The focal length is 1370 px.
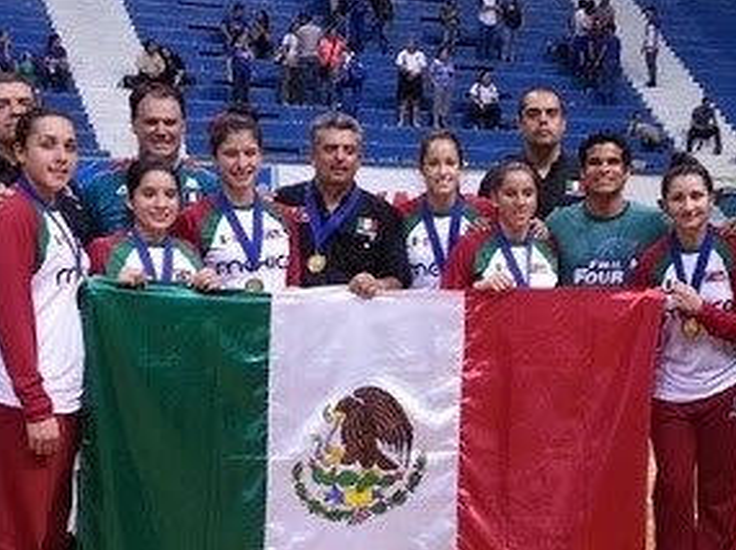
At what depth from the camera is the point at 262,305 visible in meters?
4.38

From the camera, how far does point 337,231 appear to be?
481 centimetres

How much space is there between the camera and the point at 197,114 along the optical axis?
16960mm

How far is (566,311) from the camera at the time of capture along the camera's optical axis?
4.51m

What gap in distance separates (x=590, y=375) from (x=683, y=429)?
1.24 ft

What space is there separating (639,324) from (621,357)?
0.13m

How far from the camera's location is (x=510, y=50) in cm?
2040

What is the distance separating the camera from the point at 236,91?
1731cm

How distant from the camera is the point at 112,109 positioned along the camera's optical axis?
16539 mm

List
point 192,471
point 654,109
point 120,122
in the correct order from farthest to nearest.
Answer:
point 654,109
point 120,122
point 192,471

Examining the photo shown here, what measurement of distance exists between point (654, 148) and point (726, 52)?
5489 mm

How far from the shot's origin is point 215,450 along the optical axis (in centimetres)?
436

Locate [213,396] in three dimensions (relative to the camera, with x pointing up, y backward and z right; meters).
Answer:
(-0.38, -4.35, -0.48)

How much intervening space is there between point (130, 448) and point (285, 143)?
39.3 ft

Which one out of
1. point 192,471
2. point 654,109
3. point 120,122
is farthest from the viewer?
point 654,109

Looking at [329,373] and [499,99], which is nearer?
[329,373]

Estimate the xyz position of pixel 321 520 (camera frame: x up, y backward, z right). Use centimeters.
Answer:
(-81, -449, -15)

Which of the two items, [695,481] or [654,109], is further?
[654,109]

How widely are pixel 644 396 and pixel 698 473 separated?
14.6 inches

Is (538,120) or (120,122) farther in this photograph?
(120,122)

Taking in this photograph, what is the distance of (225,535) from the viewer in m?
4.37

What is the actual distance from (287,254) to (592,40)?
630 inches

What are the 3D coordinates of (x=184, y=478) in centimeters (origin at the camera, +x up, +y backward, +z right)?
(-64, -430, -57)
